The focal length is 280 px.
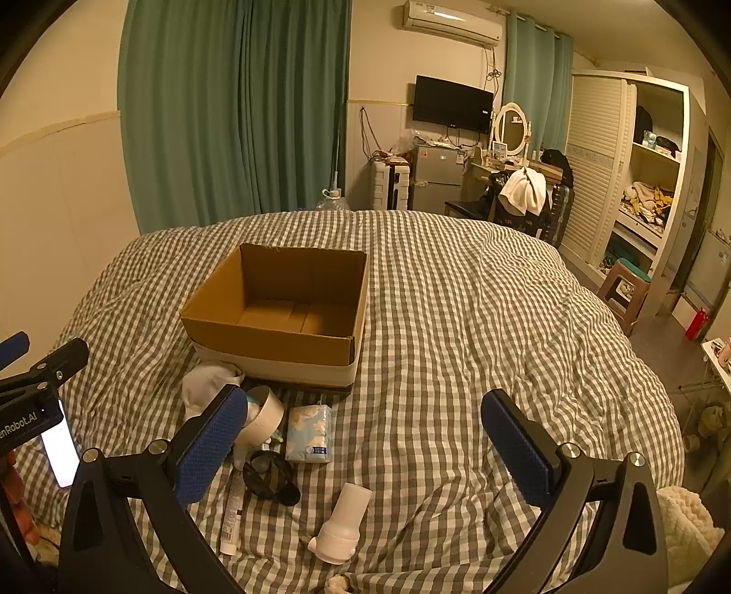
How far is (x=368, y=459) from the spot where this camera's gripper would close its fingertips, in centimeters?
19.7

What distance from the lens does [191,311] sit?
0.325 meters

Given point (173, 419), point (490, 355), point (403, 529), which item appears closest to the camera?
point (403, 529)

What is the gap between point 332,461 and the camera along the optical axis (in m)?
0.288

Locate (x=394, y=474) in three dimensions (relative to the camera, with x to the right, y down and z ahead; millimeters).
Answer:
(30, 177, 257)

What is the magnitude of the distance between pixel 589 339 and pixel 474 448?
0.362 meters

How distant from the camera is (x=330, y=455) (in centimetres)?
29.3

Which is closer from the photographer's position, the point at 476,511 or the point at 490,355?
the point at 476,511

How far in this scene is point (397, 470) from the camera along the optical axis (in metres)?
0.261

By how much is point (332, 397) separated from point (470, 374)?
20.2 cm

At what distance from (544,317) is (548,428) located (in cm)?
26.7

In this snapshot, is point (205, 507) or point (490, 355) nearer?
point (205, 507)

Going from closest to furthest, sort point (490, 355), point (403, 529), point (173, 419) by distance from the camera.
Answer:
point (403, 529), point (173, 419), point (490, 355)

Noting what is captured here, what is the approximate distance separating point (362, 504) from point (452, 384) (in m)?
0.206

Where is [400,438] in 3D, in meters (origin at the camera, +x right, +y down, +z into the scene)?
(0.039, 0.151, 0.296)

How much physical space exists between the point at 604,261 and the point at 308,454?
2.510 metres

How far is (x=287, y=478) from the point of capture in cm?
26.8

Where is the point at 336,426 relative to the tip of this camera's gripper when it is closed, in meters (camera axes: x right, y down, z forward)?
(-0.038, 0.112, 0.197)

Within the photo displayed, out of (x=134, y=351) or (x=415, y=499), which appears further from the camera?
(x=134, y=351)

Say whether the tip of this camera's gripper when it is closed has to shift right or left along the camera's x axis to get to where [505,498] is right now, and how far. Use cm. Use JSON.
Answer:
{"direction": "right", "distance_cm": 15.6}

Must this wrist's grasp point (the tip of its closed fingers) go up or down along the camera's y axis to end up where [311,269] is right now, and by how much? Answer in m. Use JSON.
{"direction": "up", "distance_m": 0.101}

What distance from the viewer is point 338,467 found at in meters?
0.281

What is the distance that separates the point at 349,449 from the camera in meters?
0.294

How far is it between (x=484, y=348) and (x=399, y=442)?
0.224m

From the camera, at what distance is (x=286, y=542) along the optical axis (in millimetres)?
215

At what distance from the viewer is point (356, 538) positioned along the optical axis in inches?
7.89

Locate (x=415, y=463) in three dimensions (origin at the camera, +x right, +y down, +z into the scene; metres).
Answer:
(0.054, 0.169, 0.267)
